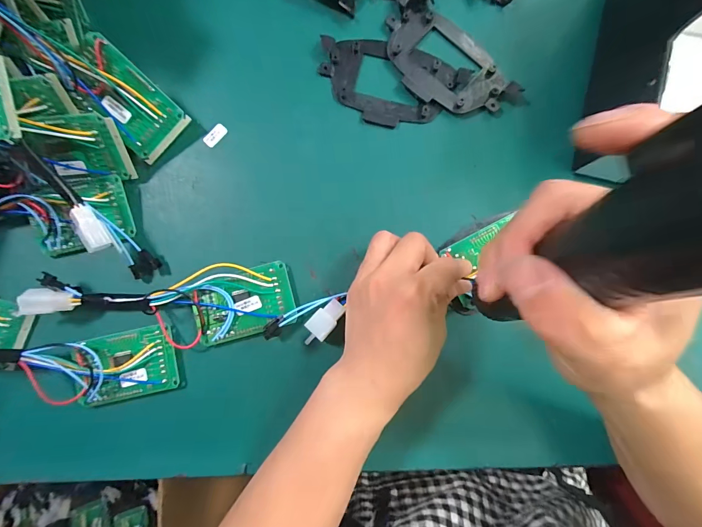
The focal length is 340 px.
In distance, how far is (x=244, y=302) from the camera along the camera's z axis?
256 mm

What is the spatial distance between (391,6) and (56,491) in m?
0.874

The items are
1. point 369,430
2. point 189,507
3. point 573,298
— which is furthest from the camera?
point 189,507

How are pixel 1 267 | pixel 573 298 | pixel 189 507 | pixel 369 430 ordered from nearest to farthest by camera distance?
pixel 573 298 < pixel 369 430 < pixel 1 267 < pixel 189 507

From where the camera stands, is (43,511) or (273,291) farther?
(43,511)

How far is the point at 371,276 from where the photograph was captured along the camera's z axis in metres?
0.217

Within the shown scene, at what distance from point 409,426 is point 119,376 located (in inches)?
8.59

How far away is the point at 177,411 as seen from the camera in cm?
25.4

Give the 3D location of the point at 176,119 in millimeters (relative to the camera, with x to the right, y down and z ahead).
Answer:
(-135, -111, 263)

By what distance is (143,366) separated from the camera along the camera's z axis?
257 mm

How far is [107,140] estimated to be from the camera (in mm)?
246

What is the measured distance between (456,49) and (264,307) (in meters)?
0.260

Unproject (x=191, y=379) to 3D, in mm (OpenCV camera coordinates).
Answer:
(-122, 89, 259)

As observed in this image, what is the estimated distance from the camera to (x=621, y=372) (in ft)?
0.382

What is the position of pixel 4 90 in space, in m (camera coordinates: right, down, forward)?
(-0.214, -0.107, 0.209)

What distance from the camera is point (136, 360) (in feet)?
0.835

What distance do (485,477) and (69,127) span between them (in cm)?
44.1

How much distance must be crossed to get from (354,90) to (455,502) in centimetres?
34.2

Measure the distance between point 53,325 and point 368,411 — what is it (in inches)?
10.29

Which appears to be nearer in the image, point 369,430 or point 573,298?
point 573,298

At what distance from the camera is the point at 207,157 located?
0.909 feet

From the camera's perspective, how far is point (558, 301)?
11.4 centimetres
